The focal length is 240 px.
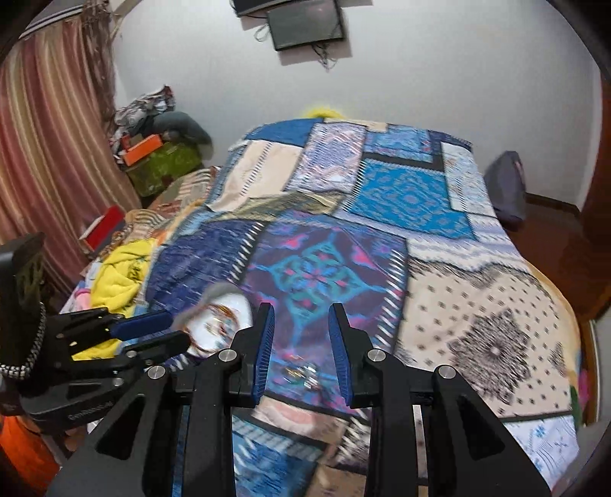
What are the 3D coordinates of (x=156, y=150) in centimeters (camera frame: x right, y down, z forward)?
(-95.8, -69.1, 127.7)

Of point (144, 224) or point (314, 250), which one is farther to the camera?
point (144, 224)

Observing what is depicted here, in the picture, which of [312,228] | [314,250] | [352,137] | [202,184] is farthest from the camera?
[202,184]

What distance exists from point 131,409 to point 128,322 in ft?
0.431

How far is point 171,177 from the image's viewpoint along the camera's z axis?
1.171 m

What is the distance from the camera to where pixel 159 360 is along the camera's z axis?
130 millimetres

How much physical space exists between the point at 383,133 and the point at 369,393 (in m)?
0.715

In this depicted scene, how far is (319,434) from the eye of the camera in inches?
6.49

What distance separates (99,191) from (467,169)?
7.160 ft

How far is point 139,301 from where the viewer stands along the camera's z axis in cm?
36.7

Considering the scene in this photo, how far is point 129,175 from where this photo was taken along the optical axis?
1.415 meters

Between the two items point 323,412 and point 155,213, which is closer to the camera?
point 323,412

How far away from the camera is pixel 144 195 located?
1548mm

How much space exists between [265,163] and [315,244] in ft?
1.381

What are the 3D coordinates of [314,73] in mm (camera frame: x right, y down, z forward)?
(94, -1033, 1074)

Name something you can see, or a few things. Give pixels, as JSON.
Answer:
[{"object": "dark cushion", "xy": [508, 187]}, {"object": "striped curtain", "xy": [46, 134]}]

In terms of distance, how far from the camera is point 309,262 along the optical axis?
0.945 feet

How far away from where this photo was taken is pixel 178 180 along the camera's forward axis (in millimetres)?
1128
